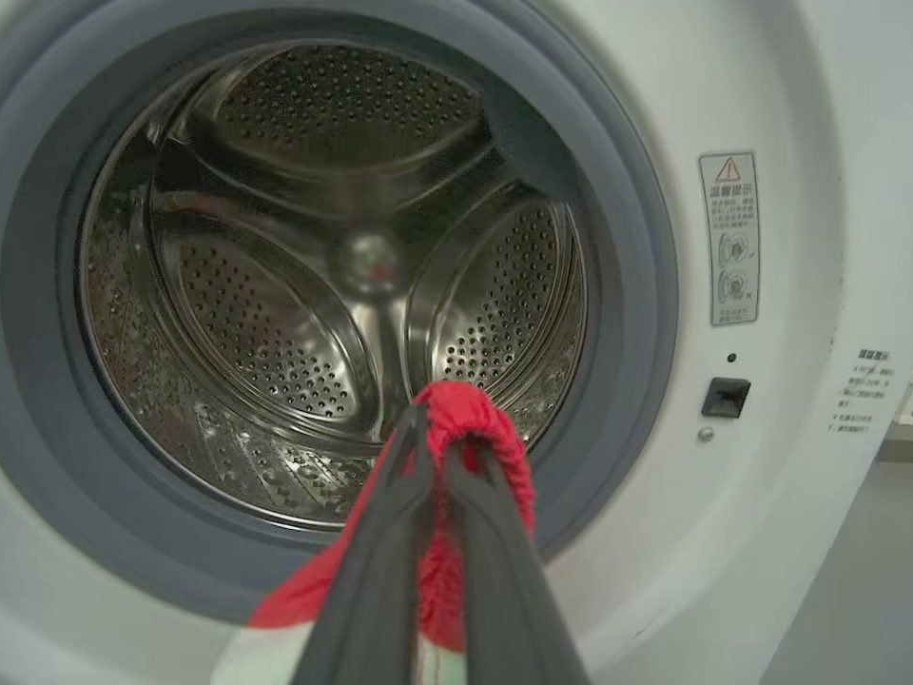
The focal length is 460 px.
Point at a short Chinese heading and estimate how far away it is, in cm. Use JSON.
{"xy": [729, 192], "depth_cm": 19.7}
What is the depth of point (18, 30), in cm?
14.4
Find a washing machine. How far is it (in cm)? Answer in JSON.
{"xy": [797, 94], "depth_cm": 17.8}
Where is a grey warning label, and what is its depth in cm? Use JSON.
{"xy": [729, 237], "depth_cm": 20.4}
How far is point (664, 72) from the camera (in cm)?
17.8
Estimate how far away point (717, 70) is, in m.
0.178
